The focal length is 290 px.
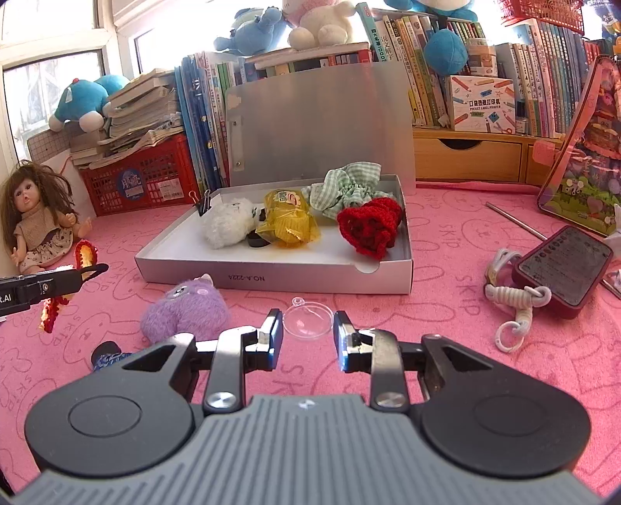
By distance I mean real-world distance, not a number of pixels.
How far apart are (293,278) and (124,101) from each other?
0.541 meters

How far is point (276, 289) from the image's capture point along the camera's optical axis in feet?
0.857

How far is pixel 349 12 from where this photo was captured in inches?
15.47

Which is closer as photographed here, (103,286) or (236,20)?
(103,286)

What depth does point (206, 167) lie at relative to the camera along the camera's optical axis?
0.529m

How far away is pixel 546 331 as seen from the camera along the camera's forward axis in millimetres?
163

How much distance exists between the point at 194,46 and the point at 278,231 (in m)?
0.679

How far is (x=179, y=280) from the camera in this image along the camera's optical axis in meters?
0.289

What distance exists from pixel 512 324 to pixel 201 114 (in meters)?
0.555

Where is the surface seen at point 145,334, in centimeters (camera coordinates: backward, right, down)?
(-20.4, -13.5, 7.2)

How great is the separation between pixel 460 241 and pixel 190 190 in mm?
486

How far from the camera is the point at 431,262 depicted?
0.884 feet

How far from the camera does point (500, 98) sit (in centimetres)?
34.8

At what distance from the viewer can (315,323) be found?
0.222 meters

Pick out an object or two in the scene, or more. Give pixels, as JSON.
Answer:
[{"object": "clear plastic dome", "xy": [307, 319]}]

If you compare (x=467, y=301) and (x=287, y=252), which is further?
(x=287, y=252)

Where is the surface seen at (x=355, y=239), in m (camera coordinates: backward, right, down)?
(-0.282, 0.047, -0.008)

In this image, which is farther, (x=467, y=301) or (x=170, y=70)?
(x=170, y=70)
